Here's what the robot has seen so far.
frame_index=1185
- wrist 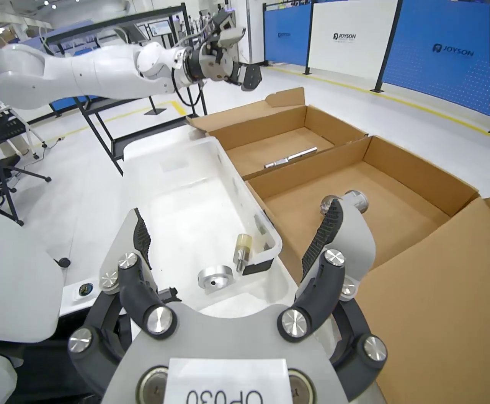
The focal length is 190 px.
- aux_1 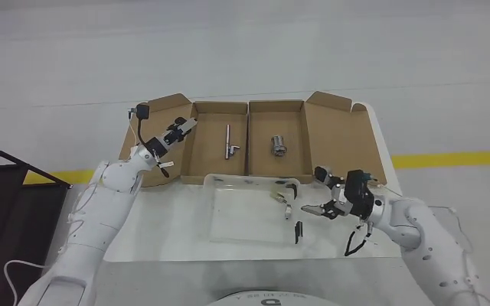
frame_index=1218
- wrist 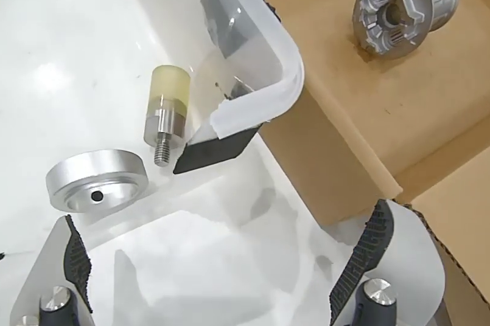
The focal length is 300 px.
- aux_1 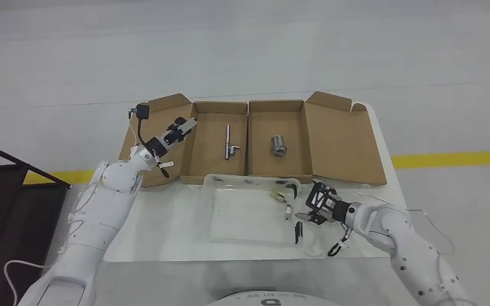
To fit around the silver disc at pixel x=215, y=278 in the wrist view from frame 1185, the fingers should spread 3.4 cm.
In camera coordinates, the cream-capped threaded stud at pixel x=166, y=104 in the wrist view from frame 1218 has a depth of 17.4 cm.
